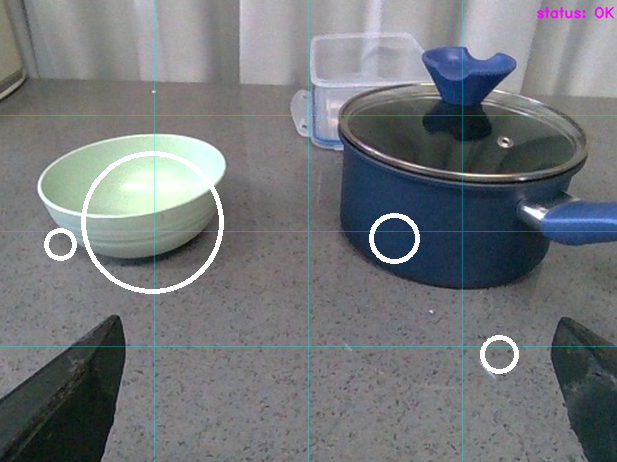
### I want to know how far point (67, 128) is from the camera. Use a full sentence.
Measured from the camera, point (67, 128) is 58.9 centimeters away.

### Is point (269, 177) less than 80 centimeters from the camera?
Yes.

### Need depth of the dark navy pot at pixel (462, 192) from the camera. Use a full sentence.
Measured from the camera, the dark navy pot at pixel (462, 192) is 30.5 centimeters away.

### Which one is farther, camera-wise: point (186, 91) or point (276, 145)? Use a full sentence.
Of point (186, 91) and point (276, 145), the one farther from the camera is point (186, 91).

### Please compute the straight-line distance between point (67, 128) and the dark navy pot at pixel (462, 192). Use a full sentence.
Measured point to point, point (67, 128) and the dark navy pot at pixel (462, 192) are 47.6 centimeters apart.

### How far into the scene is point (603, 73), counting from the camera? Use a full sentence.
The distance between the lens and point (603, 73) is 71.0 centimeters.

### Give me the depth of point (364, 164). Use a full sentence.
The distance from the camera to point (364, 164) comes out to 33.7 centimeters.

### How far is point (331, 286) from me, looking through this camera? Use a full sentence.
The z-distance from the camera to point (331, 286) is 35.2 centimeters.

